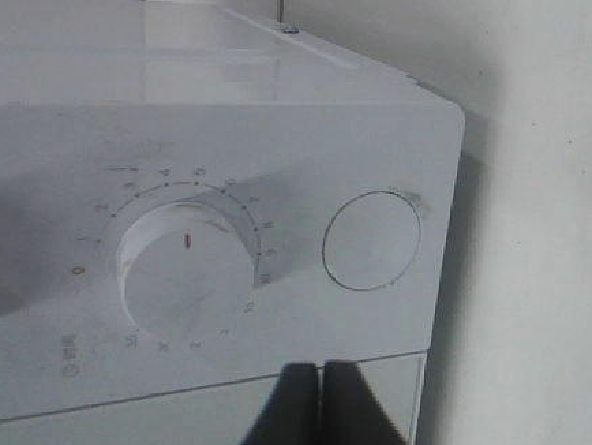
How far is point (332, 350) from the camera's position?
233mm

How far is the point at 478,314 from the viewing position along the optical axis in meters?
0.247

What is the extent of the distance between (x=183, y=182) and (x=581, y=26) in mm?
121

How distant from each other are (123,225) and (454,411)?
0.152m

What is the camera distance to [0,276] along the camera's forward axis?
7.35 inches

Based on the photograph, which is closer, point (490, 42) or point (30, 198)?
point (30, 198)

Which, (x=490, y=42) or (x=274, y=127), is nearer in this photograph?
(x=274, y=127)

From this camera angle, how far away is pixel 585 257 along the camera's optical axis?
0.640 feet

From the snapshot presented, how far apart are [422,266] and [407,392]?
0.171ft

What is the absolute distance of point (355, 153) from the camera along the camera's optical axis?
20.9cm

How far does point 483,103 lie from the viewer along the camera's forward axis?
23.8cm

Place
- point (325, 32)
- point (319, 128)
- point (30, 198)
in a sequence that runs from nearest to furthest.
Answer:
point (30, 198) → point (319, 128) → point (325, 32)

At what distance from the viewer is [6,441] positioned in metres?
0.206

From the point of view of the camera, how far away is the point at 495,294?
236mm

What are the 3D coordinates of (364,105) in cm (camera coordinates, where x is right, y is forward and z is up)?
(2.1, 20.5, 3.5)

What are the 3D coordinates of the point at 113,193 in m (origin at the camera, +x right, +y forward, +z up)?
(-0.050, 0.189, 0.008)

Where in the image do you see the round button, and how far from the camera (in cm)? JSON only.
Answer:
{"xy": [371, 242], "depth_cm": 22.2}
